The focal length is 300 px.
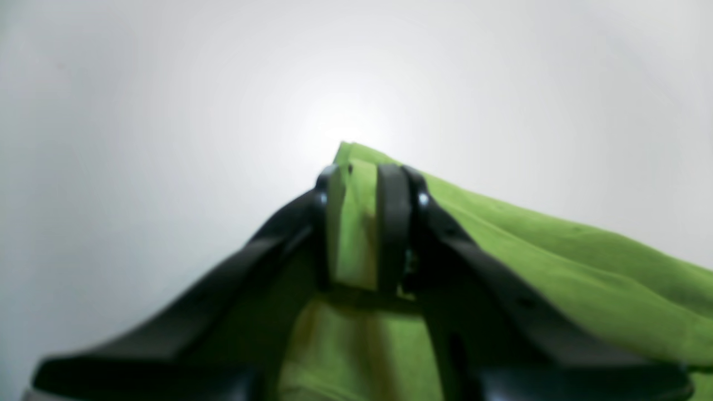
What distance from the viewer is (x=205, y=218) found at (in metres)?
0.15

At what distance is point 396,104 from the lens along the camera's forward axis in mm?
181

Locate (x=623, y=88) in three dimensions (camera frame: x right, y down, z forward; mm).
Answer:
(179, -79, 205)

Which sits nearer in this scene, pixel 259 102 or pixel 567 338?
pixel 567 338

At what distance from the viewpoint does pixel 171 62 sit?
166mm

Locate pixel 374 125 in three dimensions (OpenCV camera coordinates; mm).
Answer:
(7, -46, 177)

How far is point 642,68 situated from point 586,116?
67 mm

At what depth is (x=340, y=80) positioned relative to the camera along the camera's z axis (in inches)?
7.04

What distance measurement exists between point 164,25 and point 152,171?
0.285 ft

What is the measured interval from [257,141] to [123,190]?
0.07 m

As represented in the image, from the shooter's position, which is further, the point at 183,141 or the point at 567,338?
the point at 183,141

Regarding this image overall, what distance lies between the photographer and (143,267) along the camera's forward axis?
0.14m

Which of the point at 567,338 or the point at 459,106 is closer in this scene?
the point at 567,338

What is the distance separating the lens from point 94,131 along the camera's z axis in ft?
0.50

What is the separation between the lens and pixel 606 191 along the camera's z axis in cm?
18.8

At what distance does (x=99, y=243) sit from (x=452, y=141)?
192 mm

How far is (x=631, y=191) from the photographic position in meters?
0.19

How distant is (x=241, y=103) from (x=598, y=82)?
23.2 centimetres

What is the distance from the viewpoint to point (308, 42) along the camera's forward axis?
18.1cm

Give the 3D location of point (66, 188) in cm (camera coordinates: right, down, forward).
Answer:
(-14.5, -0.7, 14.6)

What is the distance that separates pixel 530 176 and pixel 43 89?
0.890 ft
